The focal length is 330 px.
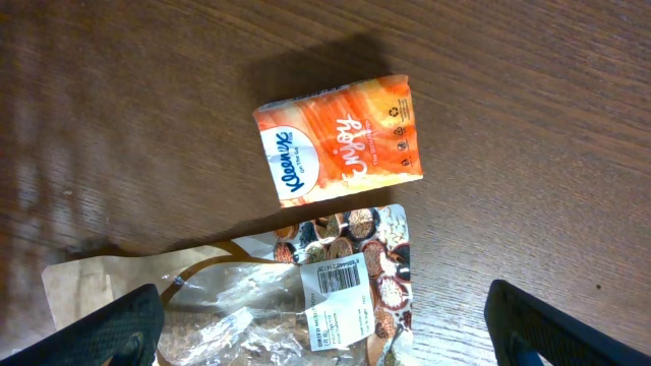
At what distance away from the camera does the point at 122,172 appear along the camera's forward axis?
19.6cm

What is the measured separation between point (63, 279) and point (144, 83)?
13.9 centimetres

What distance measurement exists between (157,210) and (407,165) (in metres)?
0.152

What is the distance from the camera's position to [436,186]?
193 mm

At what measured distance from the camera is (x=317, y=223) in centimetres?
19.1

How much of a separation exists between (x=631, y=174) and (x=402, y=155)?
0.141 m

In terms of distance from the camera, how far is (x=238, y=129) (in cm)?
18.7

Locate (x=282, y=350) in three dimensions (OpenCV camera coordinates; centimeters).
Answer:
(-2.6, 9.7, 19.2)

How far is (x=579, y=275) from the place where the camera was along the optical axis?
0.676ft

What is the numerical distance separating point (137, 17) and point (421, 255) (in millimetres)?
209

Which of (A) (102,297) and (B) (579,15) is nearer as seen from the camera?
(B) (579,15)

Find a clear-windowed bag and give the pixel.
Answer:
[254,295]

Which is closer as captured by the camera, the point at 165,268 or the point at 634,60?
the point at 634,60

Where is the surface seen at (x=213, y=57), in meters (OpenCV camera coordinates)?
(-0.061, -0.068, 0.176)

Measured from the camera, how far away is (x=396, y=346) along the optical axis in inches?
7.85

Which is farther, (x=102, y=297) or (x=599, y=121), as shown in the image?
(x=102, y=297)

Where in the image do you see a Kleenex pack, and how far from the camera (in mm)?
[341, 142], 158 mm

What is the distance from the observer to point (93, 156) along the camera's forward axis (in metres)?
0.194

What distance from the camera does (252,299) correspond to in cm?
19.7
